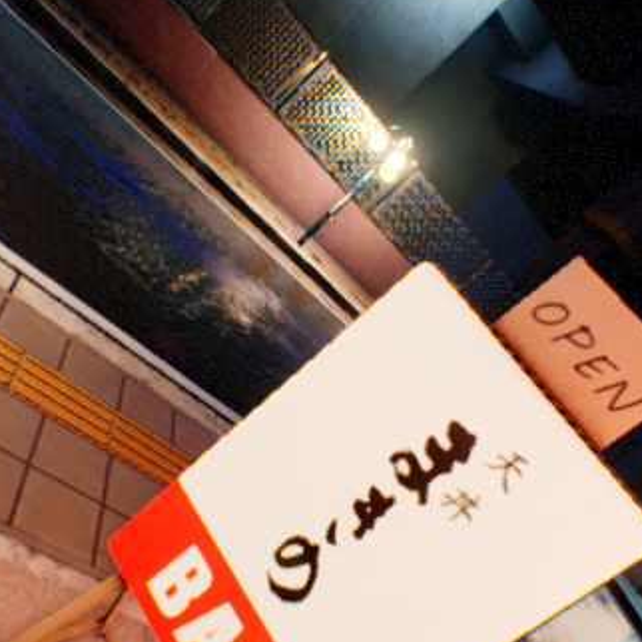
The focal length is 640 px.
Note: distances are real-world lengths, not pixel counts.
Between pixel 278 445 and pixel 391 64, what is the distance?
2234 centimetres

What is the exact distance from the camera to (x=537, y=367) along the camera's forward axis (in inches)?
56.6

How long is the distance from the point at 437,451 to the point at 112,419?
2129 mm

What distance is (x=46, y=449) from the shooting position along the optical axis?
2.60 m

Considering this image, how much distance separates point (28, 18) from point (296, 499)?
335 inches

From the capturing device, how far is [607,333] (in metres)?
1.40

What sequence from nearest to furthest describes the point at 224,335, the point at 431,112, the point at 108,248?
the point at 108,248 → the point at 224,335 → the point at 431,112

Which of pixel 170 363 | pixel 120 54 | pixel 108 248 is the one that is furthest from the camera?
pixel 120 54

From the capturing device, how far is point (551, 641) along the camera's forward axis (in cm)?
695

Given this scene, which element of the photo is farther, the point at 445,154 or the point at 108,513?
the point at 445,154

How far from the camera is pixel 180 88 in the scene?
10.8 m

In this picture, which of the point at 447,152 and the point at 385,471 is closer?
the point at 385,471

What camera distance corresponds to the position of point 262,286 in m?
7.99

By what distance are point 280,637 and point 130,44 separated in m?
10.6

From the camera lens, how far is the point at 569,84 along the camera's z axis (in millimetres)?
19908

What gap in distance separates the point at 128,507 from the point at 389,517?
167 centimetres

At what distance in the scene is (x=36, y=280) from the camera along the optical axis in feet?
13.0

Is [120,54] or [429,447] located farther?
[120,54]

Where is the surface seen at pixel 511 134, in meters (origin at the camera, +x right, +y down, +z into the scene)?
(7.30, -7.00, 25.24)

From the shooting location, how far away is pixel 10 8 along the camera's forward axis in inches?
312

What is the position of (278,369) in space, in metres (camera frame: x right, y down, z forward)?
(-0.42, 0.50, 6.24)

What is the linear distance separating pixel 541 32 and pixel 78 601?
24449mm

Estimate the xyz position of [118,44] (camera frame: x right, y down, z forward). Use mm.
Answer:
(-3113, -4184, 10375)
